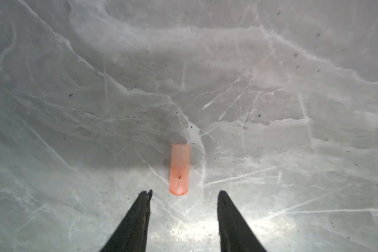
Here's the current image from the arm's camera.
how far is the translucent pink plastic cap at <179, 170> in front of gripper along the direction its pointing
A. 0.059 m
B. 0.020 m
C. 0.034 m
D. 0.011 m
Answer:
C
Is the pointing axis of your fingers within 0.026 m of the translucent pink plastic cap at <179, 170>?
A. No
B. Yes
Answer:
B
